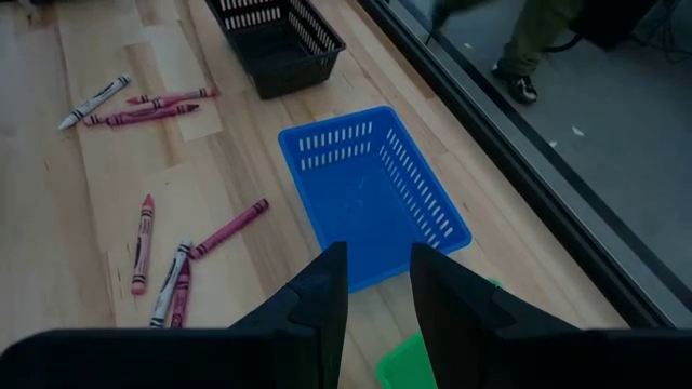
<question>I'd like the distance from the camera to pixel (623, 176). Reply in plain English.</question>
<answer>Somewhere near 1501 millimeters.</answer>
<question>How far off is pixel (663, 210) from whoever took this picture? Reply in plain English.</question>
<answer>1431 millimeters, roughly.</answer>
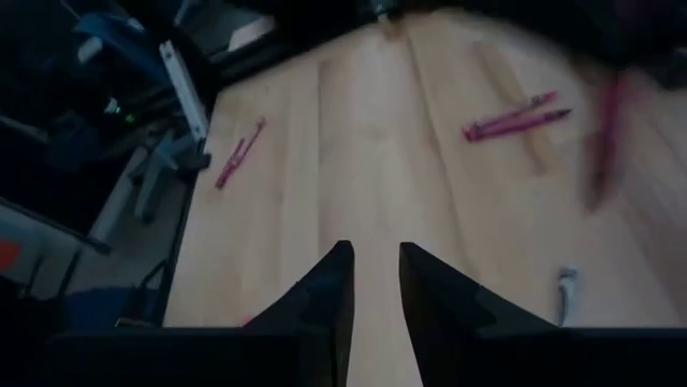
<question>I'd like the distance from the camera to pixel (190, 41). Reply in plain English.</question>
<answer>Somewhere near 549 millimeters.</answer>
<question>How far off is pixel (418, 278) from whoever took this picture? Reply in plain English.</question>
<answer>87 millimeters, roughly.</answer>
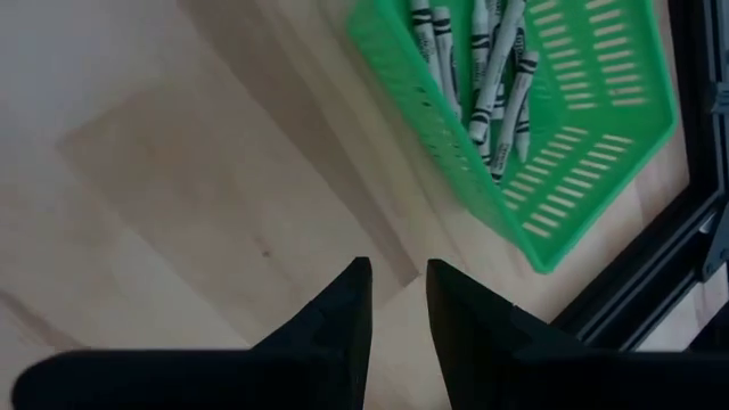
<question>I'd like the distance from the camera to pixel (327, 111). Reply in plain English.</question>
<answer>Somewhere near 171 millimeters.</answer>
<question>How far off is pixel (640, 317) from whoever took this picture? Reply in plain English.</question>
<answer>304 millimeters, roughly.</answer>
